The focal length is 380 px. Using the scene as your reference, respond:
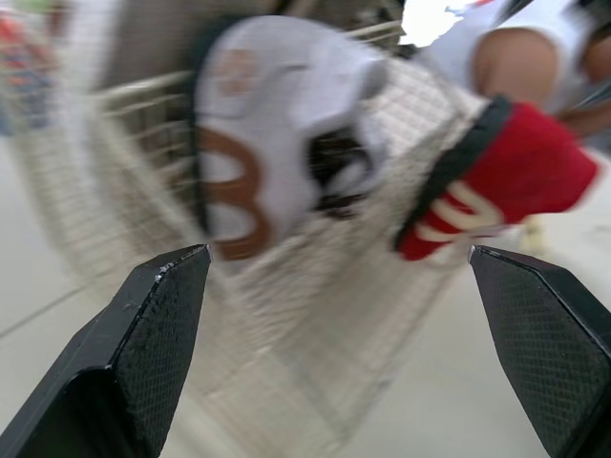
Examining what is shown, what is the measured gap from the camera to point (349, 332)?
12.05 inches

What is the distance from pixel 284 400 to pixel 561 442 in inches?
8.60

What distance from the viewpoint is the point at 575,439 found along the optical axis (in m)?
0.06

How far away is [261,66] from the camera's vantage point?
5.34 inches

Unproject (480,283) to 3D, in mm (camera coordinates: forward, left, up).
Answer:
(99, -47, -14)

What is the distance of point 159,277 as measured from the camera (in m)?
0.07

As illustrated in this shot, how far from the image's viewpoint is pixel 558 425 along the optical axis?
0.07 metres

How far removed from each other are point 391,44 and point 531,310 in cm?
25.9

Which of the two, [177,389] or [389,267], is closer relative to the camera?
[177,389]

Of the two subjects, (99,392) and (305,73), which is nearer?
(99,392)

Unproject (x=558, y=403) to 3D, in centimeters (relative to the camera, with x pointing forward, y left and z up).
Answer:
(6.6, -4.6, -3.1)

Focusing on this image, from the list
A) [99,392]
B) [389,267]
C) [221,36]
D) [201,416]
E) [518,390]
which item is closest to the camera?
[99,392]

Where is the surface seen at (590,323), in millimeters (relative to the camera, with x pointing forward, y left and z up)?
(61, -48, -15)

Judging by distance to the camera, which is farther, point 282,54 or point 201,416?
point 201,416

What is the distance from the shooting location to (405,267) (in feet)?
1.20

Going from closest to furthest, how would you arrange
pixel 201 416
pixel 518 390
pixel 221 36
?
pixel 518 390 → pixel 221 36 → pixel 201 416

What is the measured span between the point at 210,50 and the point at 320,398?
0.758 feet

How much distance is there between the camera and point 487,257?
0.10 m

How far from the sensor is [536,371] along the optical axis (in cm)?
7.3

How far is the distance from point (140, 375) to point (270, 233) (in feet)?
0.34

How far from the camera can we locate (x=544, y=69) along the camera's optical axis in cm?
73.3

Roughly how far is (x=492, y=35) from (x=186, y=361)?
0.92 meters
